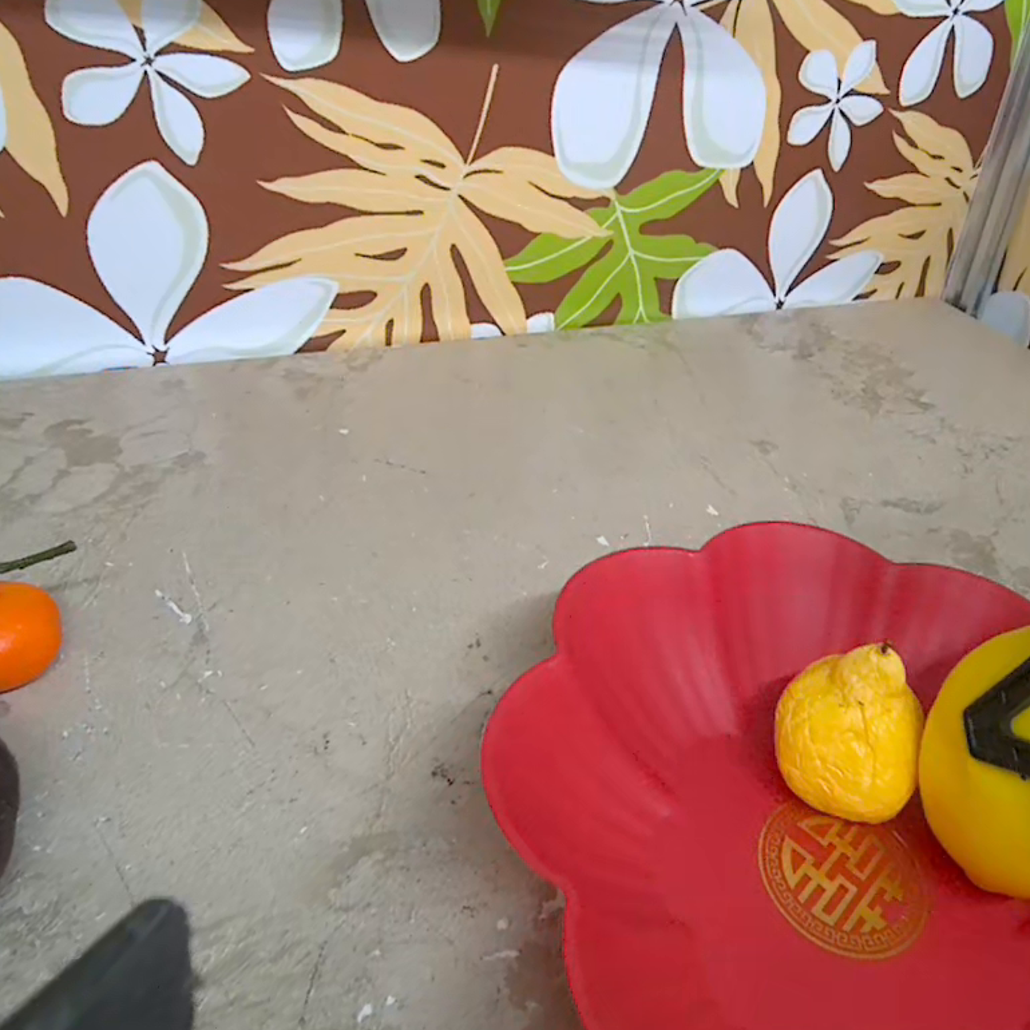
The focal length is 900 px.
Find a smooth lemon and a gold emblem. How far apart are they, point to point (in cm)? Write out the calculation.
Smooth lemon: at (1025, 821), depth ≈ 29.0 cm
Gold emblem: at (843, 876), depth ≈ 31.6 cm
Gap in the image plane ≈ 6.0 cm
Depth gap = 31.6 − 29.0 = 2.6 cm
Distance = √(gap in the image plane² + depth gap²) = √(6.0² + 2.6²) = 6.5 cm
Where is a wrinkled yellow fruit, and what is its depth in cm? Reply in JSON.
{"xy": [851, 729], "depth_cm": 31.9}
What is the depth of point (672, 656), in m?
0.368
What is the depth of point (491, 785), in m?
0.264
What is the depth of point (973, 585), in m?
0.388
